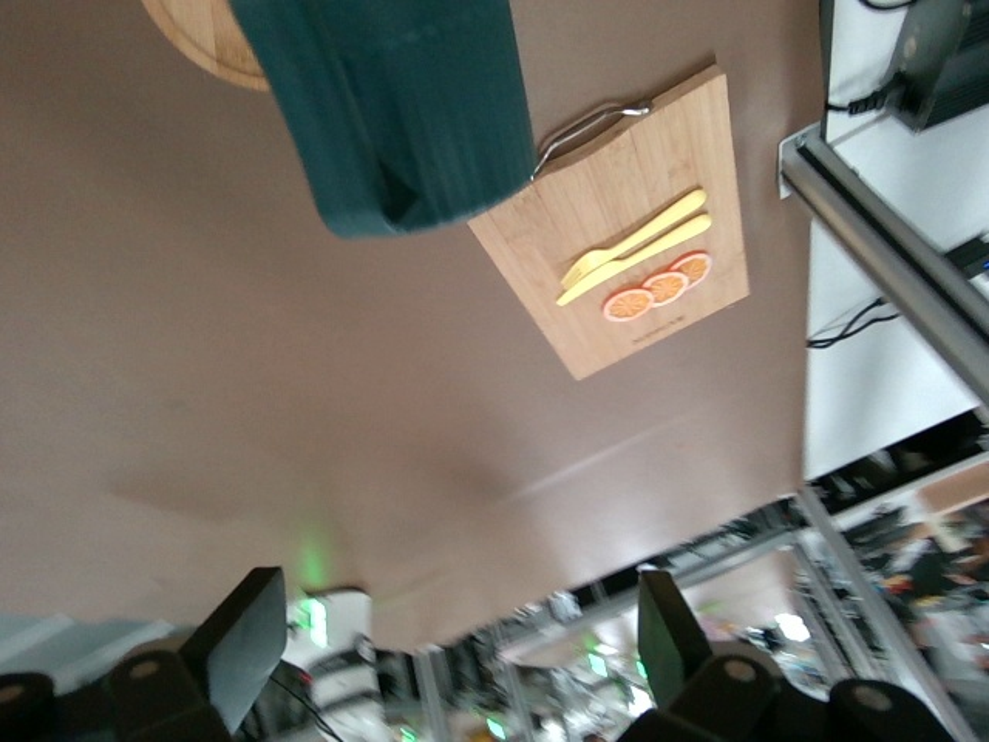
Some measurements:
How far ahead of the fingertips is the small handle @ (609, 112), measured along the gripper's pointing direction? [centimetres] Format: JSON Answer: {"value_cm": 34.2}
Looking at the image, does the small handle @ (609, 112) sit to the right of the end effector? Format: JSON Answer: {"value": true}
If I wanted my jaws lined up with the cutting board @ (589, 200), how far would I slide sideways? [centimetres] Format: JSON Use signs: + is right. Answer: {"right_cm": 9.1}
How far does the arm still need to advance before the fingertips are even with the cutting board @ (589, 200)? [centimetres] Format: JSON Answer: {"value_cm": 39.4}
